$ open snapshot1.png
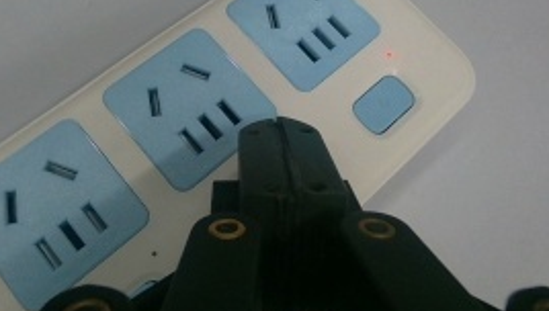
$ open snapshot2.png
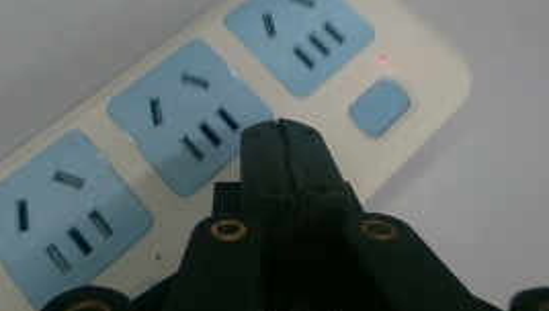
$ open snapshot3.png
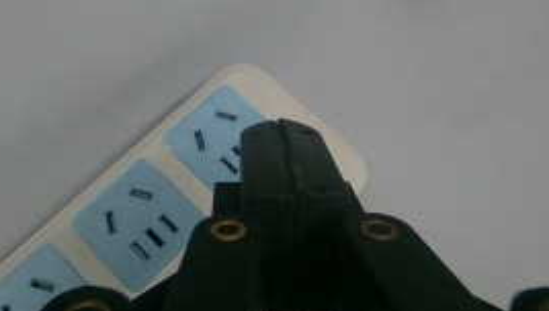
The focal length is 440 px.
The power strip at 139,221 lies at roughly fifteen centimetres from the camera.
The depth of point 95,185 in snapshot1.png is ten centimetres.
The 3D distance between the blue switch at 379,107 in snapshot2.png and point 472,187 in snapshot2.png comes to five centimetres.
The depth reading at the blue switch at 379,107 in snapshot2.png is thirteen centimetres.
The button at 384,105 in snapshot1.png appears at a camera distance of twelve centimetres.
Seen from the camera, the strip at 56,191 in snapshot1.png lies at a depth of ten centimetres.
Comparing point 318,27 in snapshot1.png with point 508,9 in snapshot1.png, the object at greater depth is point 508,9 in snapshot1.png.
